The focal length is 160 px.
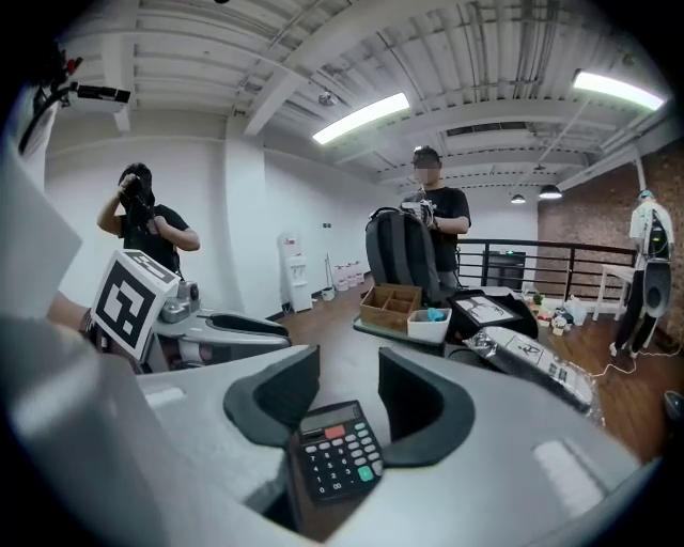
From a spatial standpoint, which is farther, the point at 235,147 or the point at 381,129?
the point at 381,129

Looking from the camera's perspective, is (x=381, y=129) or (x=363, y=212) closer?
(x=381, y=129)

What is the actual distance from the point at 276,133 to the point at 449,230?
112.89 inches

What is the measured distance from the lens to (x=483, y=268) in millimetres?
2057

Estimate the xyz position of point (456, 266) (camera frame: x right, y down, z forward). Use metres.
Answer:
(0.680, -0.022, 0.879)

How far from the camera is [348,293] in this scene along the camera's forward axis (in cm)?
322.3

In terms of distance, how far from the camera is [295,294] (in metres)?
2.467

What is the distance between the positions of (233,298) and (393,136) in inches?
137.29

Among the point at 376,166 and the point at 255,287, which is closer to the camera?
the point at 255,287

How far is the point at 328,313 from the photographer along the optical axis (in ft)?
7.920

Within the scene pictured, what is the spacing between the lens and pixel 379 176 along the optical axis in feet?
14.076

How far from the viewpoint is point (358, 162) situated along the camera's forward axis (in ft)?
11.845

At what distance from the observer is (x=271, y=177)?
216.7 cm

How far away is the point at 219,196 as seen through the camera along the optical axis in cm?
165.8

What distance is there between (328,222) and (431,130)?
7.909ft

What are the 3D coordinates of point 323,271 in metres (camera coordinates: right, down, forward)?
(-0.448, 0.035, 3.158)

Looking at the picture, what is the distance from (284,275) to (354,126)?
2.261 meters

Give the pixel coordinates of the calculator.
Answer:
(338, 449)
